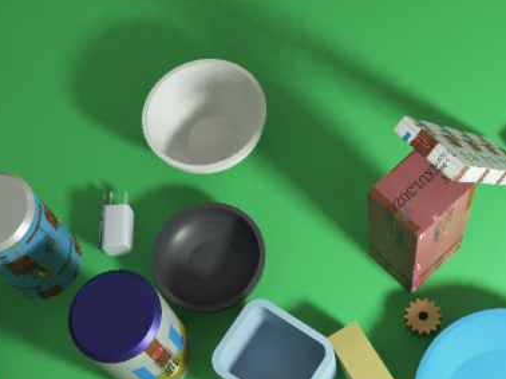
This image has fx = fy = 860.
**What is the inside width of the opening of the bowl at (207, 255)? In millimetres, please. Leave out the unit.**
84

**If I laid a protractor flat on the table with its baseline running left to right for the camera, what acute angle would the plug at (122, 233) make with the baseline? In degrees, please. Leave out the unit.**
87

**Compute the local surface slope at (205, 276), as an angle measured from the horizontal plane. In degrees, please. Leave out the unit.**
0

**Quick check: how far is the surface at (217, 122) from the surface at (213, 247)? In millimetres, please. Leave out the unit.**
119

